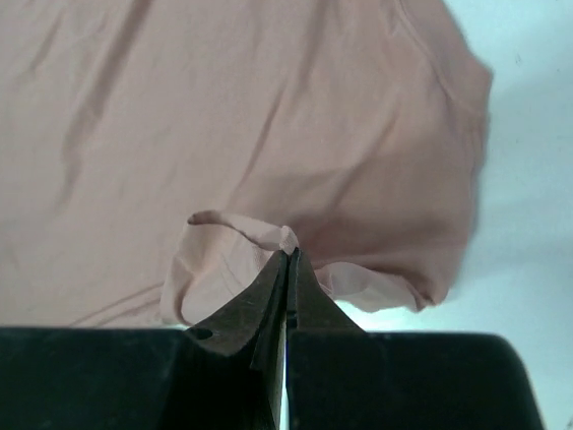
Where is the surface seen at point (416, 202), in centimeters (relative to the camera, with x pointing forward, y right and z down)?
(26.9, 8.9, -0.8)

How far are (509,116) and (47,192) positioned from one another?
431 millimetres

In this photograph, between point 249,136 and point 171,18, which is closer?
point 249,136

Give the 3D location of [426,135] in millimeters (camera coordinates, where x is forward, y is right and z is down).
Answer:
(263, 94, -53)

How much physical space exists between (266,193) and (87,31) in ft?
0.82

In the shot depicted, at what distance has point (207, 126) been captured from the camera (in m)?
0.34

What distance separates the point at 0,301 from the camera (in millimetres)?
462

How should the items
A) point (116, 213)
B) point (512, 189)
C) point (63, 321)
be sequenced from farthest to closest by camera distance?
point (63, 321) → point (116, 213) → point (512, 189)

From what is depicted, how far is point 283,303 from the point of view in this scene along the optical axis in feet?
0.33

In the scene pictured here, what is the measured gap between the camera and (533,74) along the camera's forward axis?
0.791 ft

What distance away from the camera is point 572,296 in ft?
0.78

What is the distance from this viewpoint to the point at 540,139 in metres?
0.24

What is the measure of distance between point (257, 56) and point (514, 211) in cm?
22.1

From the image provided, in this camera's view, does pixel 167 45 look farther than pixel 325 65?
Yes

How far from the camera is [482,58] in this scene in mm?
253

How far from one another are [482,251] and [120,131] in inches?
12.85

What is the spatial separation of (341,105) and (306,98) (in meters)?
0.03

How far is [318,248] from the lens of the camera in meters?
0.30

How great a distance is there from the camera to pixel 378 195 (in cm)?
28.0

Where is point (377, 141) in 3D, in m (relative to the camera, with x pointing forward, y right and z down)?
(0.278, 0.064, -0.051)

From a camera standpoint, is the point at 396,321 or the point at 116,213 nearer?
the point at 396,321

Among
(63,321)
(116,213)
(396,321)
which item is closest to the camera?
(396,321)

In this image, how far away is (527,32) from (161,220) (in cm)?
31.3
